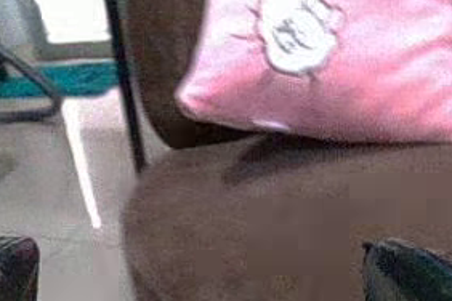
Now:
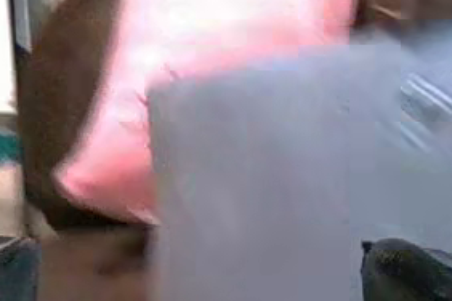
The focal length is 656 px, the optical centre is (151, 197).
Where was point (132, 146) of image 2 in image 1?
[248, 57]
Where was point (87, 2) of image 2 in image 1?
out of view
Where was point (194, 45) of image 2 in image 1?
out of view
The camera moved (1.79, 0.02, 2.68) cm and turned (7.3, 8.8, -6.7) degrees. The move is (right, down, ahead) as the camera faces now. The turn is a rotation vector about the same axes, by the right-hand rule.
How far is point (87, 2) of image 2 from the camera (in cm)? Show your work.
Match in image 1: out of view, so can't triangulate
Depth by eye ≈ 73.1 cm
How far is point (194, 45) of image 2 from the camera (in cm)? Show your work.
Match in image 1: out of view, so can't triangulate
Depth by eye ≈ 57.8 cm
